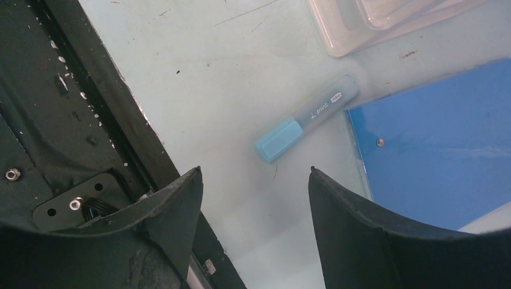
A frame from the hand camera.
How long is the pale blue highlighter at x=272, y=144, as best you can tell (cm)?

11.9 cm

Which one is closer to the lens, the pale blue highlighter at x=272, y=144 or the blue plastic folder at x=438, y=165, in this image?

the pale blue highlighter

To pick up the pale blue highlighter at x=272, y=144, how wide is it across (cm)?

2.2 cm

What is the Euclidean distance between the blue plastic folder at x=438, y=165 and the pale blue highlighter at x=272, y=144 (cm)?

18.2 cm

